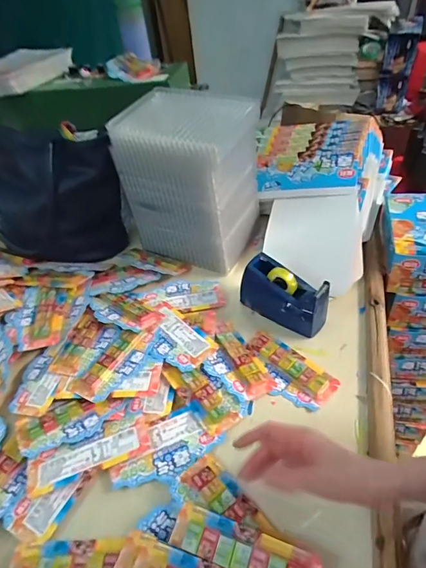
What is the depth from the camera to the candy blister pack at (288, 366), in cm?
53.3
